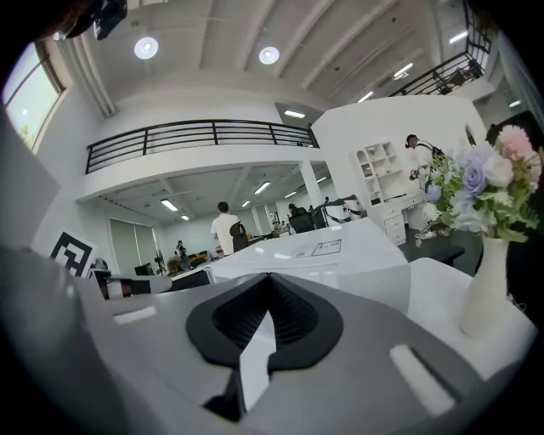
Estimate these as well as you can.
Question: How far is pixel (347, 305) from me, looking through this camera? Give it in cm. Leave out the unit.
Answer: 5.5

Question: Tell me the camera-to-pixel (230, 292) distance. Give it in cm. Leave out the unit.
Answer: 7.2

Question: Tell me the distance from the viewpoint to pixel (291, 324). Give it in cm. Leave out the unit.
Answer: 7.4

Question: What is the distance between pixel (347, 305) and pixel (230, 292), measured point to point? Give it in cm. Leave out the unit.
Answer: 6.9

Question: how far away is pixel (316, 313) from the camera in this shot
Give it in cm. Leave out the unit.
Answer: 5.6

